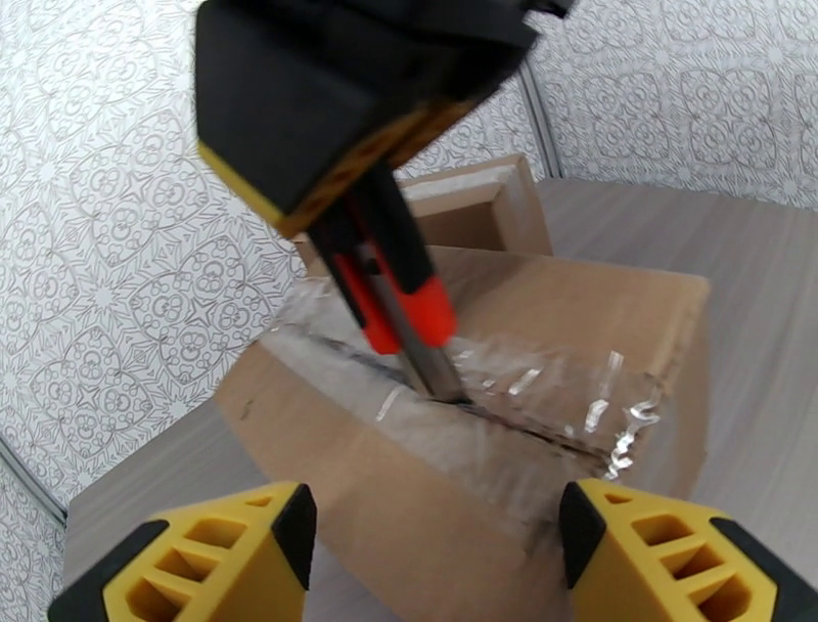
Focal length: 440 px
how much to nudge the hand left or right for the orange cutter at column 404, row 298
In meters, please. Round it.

left by 0.01 meters

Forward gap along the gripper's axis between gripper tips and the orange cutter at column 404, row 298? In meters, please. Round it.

about 0.05 meters

